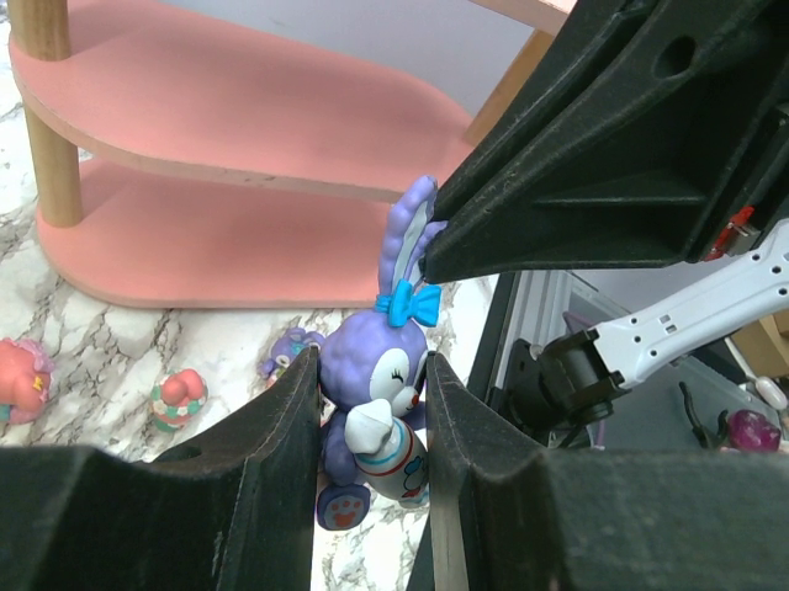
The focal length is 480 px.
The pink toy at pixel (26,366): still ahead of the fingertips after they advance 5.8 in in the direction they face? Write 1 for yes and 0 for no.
0

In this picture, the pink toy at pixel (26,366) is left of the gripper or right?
Left

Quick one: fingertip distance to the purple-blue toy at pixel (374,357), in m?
~0.027 m

